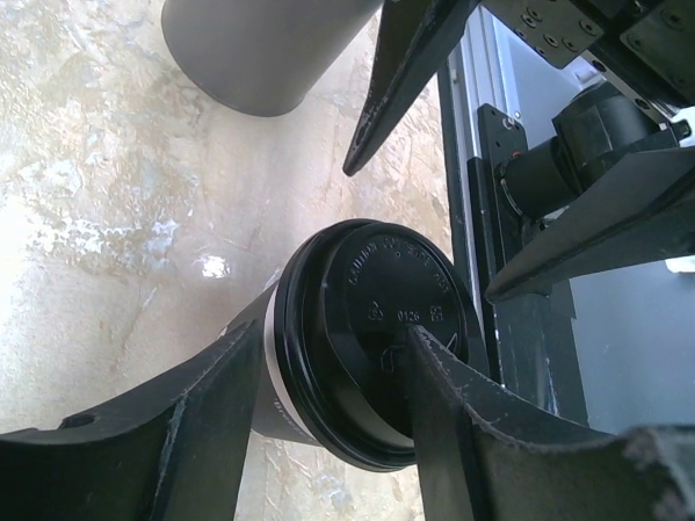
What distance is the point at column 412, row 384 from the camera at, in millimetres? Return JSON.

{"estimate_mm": 129}

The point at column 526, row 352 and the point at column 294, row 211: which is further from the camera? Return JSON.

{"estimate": "point at column 526, row 352"}

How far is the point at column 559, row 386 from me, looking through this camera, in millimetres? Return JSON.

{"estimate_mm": 391}

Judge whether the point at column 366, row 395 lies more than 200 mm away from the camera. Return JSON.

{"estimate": false}

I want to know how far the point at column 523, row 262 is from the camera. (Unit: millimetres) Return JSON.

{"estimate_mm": 163}

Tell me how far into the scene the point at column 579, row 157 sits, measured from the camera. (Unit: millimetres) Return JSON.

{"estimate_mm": 356}

